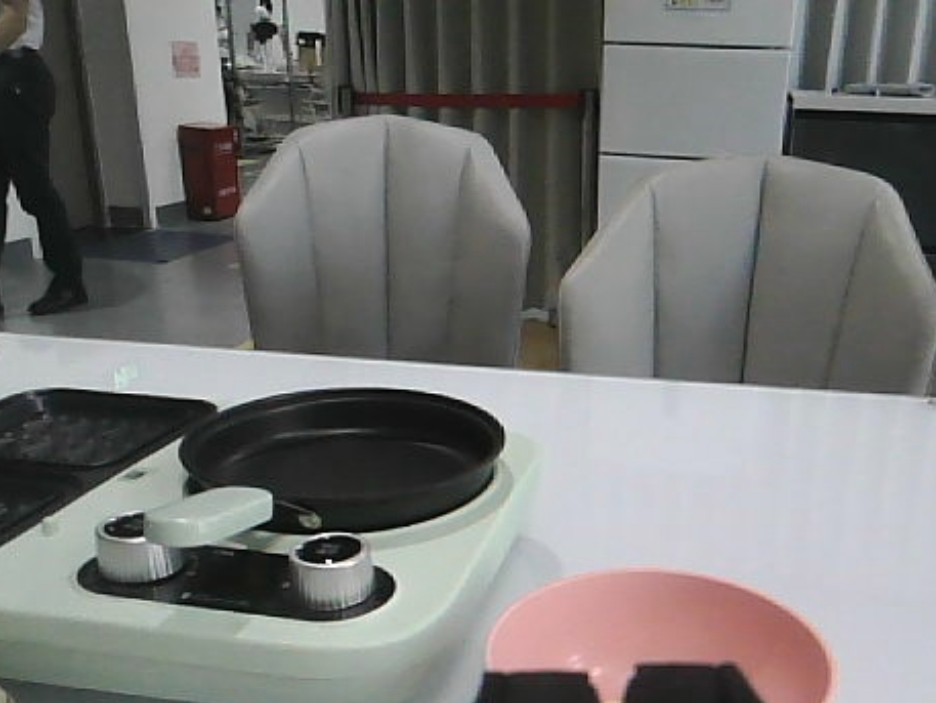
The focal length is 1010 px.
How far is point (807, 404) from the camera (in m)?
0.868
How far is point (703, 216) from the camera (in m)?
1.335
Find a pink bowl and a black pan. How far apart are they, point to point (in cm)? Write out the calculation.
Pink bowl: at (605, 624), depth ≈ 43.0 cm
Black pan: at (359, 460), depth ≈ 56.0 cm
Gap across the image ≈ 15.2 cm
Depth gap = 56.0 - 43.0 = 13.0 cm
Distance = sqrt(gap across the image^2 + depth gap^2) = sqrt(15.2^2 + 13.0^2) = 20.0 cm
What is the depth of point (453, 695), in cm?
45.0
